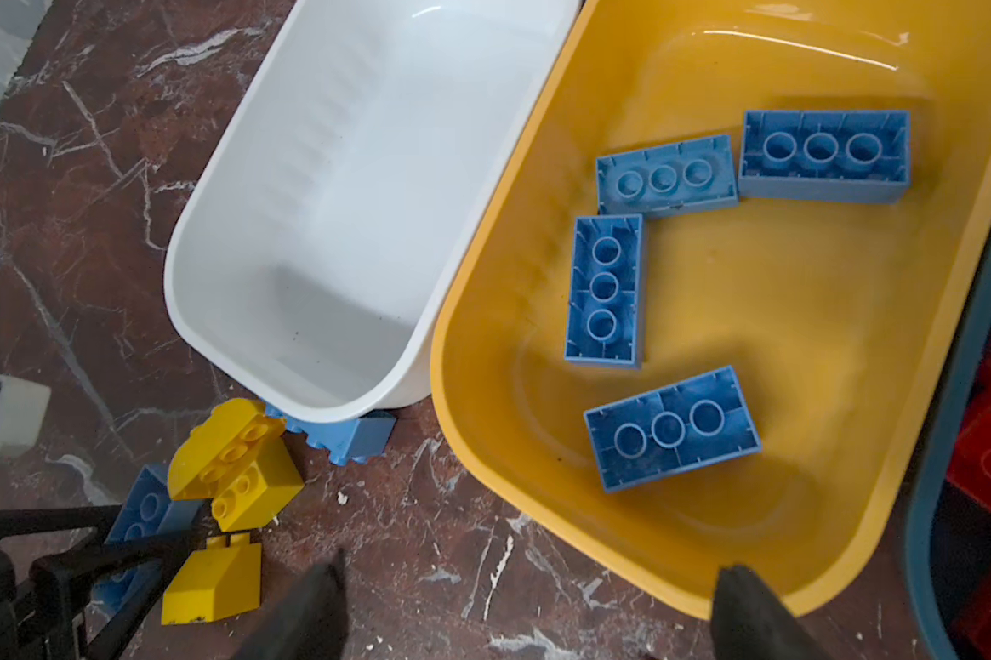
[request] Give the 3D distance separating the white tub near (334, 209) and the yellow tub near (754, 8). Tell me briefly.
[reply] Somewhere around 25.4 centimetres.
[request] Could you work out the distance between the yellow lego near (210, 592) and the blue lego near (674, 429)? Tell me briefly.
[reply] ~23.0 centimetres
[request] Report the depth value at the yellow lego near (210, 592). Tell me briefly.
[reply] Roughly 27.5 centimetres.
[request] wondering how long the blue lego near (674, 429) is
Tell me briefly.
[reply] Roughly 6.3 centimetres at its longest.
